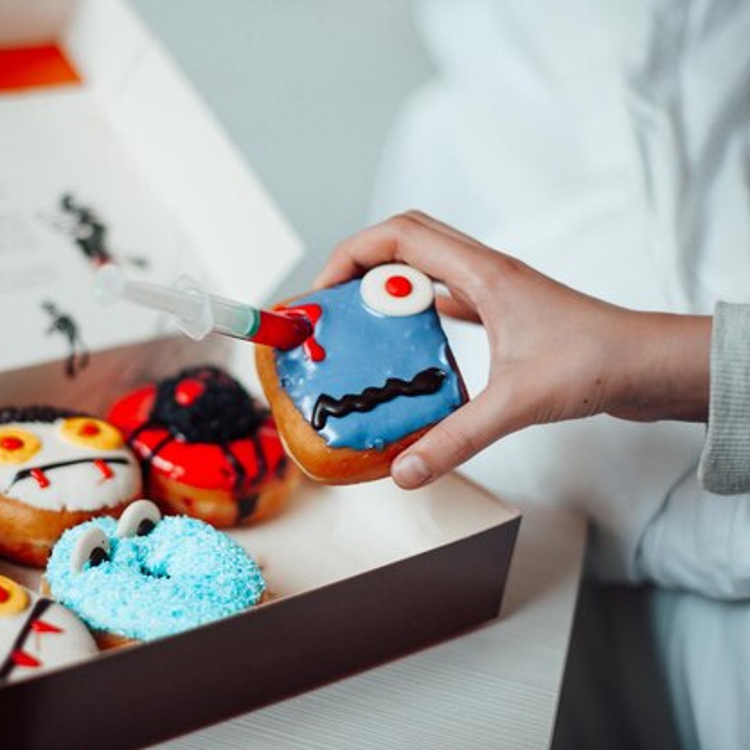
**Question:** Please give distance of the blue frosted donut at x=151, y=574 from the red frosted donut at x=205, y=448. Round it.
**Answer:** 9cm.

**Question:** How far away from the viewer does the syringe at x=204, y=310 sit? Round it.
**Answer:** 60cm.

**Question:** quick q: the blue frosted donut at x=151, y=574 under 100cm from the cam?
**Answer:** Yep.

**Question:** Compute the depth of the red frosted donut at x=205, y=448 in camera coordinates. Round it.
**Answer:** 69cm.

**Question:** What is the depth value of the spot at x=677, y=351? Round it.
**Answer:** 58cm.

